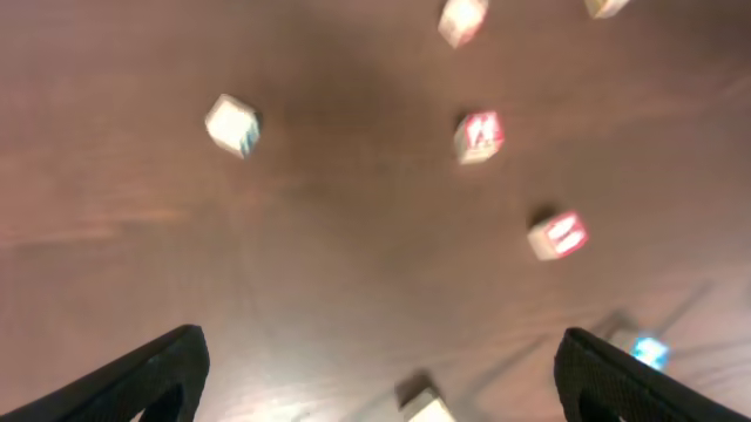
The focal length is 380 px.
Q1. How wide is the red block at x=557, y=235 where the fingers would close on it? Use cm. Round it. Answer in JSON.
A1. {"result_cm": 5}

Q2. Please report the distance between the lens and the blue block at x=648, y=349. Use cm. Round it. Answer in JSON.
A2. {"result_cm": 33}

